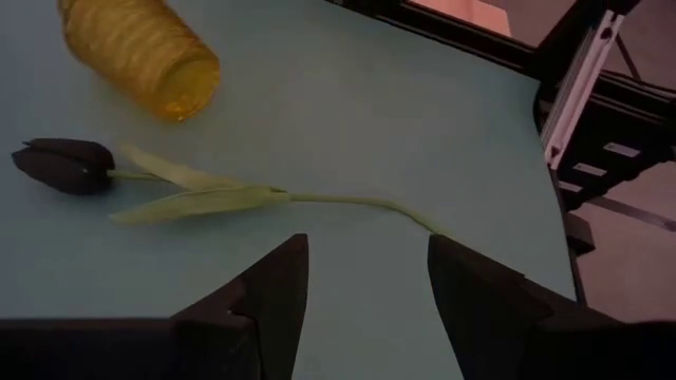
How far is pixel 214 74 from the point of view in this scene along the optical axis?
0.254 m

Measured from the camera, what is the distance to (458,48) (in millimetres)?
393

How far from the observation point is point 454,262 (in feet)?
0.281

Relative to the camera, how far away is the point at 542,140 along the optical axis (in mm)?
358

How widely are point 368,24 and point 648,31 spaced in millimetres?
3809

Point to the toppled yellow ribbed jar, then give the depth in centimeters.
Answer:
(143, 48), 21.9 centimeters

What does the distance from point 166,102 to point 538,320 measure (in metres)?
0.251

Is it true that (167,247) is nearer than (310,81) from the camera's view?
Yes

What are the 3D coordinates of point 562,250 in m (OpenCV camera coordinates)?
(0.191, 0.049, 0.291)

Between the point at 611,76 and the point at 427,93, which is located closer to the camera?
the point at 427,93

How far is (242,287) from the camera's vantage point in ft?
0.229

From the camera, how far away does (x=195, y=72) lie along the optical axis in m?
0.240

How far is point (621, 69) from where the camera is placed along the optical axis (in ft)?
7.848

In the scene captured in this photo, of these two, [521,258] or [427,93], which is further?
[427,93]

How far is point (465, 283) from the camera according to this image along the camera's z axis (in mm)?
81

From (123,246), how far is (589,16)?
1.465ft

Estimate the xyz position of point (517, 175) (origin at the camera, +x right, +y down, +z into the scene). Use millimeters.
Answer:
(168, -17, 323)
